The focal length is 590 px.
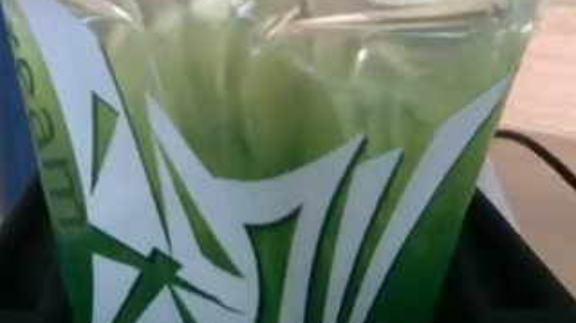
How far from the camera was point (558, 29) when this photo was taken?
1.333 feet

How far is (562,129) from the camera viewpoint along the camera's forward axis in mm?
425

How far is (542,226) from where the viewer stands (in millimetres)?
319

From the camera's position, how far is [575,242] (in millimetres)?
307

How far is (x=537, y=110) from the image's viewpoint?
0.428m
